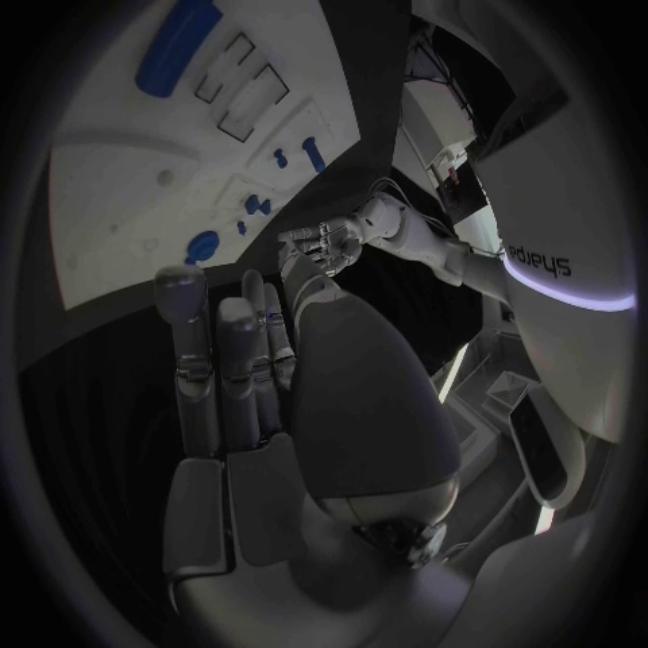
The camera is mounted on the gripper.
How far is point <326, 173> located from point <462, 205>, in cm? About 166.6 centimeters
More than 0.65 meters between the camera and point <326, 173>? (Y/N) N
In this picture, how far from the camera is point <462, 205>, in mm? About 1213 millimeters
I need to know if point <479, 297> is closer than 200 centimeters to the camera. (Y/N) Y
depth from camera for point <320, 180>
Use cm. About 34.8 centimeters
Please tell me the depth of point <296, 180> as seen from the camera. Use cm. About 29.6 centimeters
